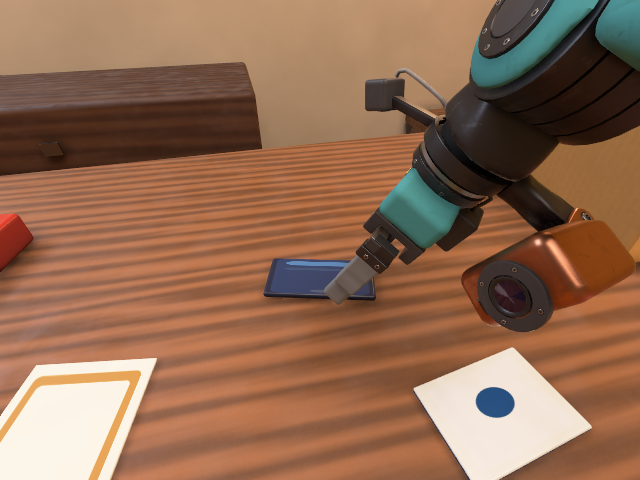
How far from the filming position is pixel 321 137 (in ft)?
4.910

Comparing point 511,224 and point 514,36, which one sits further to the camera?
point 511,224

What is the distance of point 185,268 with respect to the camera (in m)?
0.474

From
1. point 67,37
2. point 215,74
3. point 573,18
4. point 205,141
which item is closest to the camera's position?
point 573,18

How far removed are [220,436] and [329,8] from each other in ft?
4.598

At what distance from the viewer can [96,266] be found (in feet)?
1.578

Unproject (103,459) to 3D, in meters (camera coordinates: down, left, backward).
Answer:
(0.188, 0.186, -0.275)

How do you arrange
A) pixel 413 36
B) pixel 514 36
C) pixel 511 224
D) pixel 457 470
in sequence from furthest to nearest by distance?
pixel 413 36
pixel 511 224
pixel 457 470
pixel 514 36

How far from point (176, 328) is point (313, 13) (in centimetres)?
127.0

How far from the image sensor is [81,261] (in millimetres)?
491

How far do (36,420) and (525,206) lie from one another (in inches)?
18.05

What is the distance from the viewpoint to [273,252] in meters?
0.500

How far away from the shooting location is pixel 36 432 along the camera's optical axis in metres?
0.293

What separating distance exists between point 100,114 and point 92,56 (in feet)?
1.885

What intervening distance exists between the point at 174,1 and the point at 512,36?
4.328 feet

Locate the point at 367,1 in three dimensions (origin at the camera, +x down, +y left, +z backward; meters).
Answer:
(-0.910, -0.181, -1.224)

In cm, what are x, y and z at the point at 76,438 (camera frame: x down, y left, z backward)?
(17.9, 21.9, -28.9)

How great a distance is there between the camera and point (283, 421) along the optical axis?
0.984 feet

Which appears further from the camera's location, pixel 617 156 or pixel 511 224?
pixel 511 224

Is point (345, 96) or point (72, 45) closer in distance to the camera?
point (72, 45)

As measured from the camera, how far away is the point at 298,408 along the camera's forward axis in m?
0.309

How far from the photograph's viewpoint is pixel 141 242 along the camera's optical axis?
1.728 ft

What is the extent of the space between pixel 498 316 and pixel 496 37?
15.4 centimetres
